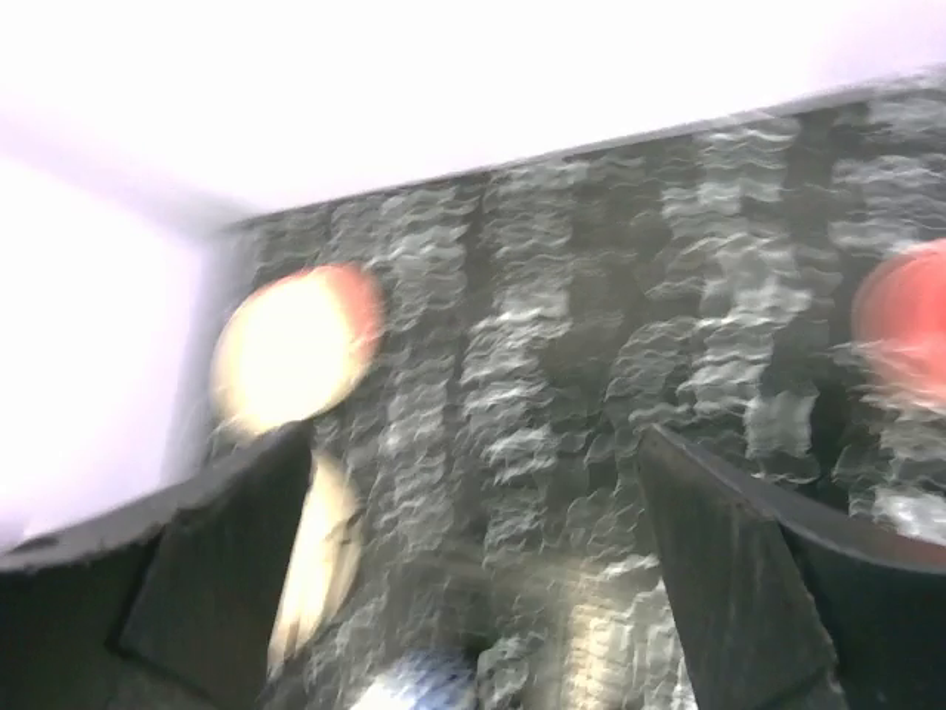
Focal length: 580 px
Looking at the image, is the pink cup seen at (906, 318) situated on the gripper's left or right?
right
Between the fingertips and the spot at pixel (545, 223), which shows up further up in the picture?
the spot at pixel (545, 223)
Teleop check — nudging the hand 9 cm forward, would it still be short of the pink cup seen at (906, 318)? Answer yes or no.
yes
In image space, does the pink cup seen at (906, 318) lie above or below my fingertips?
above
